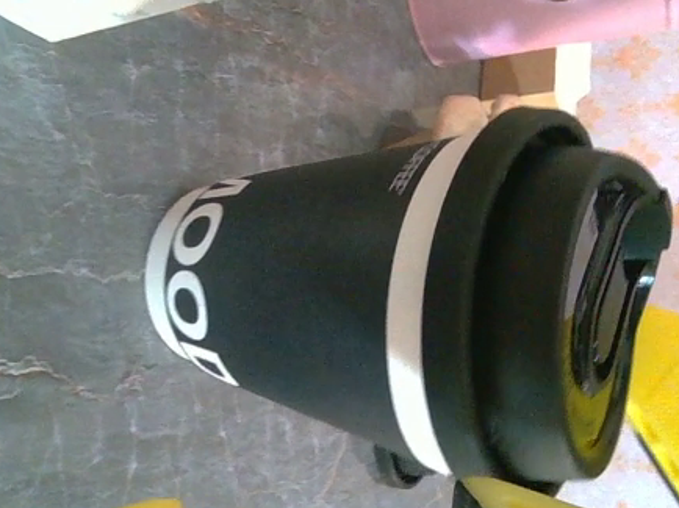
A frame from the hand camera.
Along the viewing direction, how far away is the spot at column 468, row 400 (m)? -> About 0.114 meters.
The coffee cup at column 318, row 316 and the spot at column 671, row 157: which is further from the camera? -> The spot at column 671, row 157.
From where this photo was taken, how far away is the spot at column 642, row 427 (m)? -> About 0.165 meters.
Let me know the depth of the spot at column 138, row 191. Give it in m. -> About 0.183 meters.
Which object, the spot at column 620, row 24 or the spot at column 171, row 397, has more distance to the camera? -> The spot at column 620, row 24.
Find the distance between the spot at column 318, row 461 and the camera. Give it in m. -> About 0.277 meters.
What is the Euclidean distance between the coffee cup at column 318, row 316 and the spot at column 468, row 400 (m)? -> About 0.038 meters.
